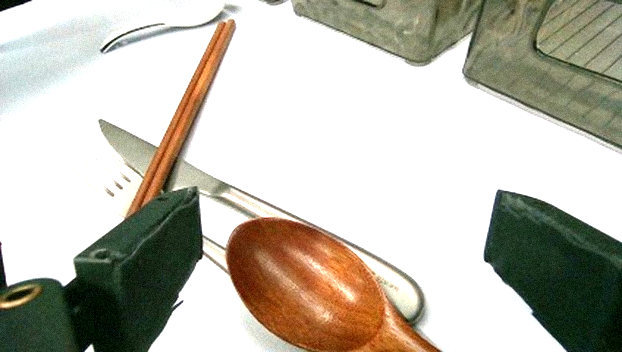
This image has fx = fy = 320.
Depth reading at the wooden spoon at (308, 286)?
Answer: 0.117 m.
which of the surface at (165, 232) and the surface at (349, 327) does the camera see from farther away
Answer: The surface at (349, 327).
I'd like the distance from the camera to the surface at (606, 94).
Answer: 0.146 m.
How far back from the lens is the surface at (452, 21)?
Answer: 0.208 m.
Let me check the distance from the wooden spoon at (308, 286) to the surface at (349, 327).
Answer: 0.020 m.
